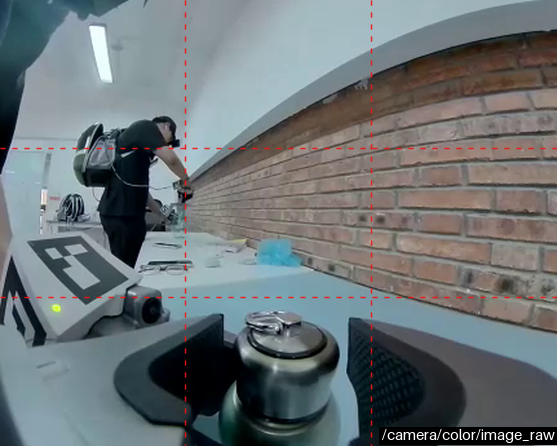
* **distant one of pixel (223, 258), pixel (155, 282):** pixel (223, 258)
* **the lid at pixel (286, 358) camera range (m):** 0.079
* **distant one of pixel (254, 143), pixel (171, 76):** pixel (171, 76)
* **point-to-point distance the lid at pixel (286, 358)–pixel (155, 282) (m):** 0.518
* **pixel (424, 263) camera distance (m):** 0.400
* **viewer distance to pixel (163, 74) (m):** 2.396
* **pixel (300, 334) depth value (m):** 0.079
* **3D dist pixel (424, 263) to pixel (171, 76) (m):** 3.794
